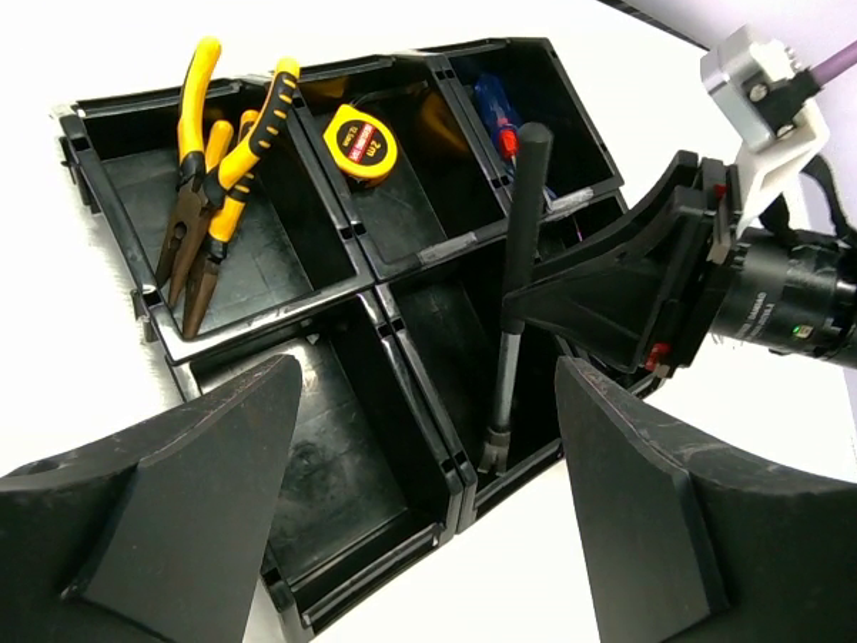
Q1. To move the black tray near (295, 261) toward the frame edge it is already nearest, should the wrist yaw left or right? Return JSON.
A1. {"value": "right"}

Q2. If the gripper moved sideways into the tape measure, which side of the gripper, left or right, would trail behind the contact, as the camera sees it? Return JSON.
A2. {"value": "right"}

